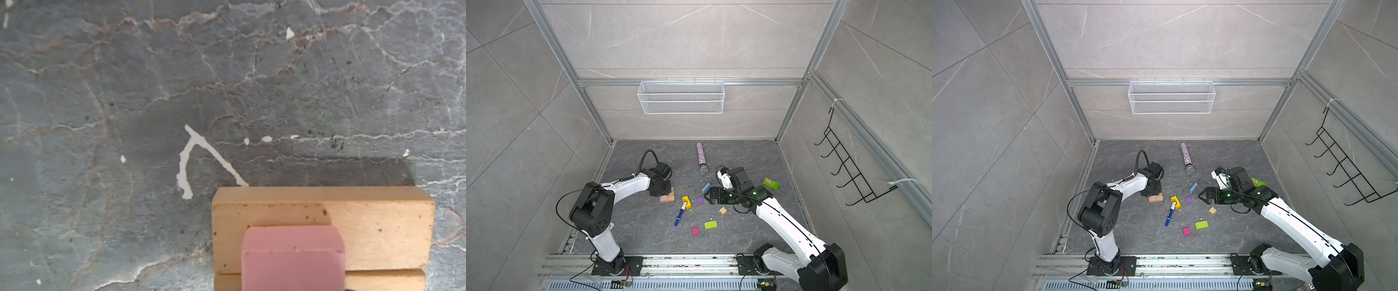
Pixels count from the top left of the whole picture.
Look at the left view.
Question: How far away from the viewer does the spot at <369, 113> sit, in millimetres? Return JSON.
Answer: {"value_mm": 96}

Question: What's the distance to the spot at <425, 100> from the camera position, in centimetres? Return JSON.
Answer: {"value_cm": 9.2}

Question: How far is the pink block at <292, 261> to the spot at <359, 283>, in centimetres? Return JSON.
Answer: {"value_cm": 3.4}

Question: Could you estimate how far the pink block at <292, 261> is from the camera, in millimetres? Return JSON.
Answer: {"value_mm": 78}

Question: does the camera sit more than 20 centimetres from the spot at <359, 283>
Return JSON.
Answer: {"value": false}

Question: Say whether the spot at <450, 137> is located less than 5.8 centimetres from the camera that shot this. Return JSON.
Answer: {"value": false}

